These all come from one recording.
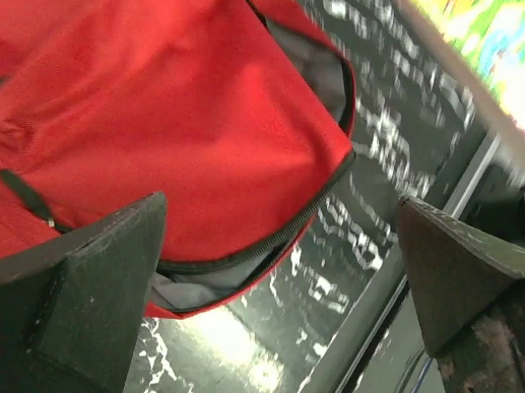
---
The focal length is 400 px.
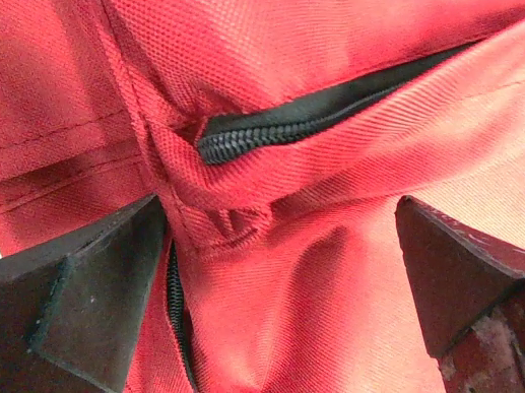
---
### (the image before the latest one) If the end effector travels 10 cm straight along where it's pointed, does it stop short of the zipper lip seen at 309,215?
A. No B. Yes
A.

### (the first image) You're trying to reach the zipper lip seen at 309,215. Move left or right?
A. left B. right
B.

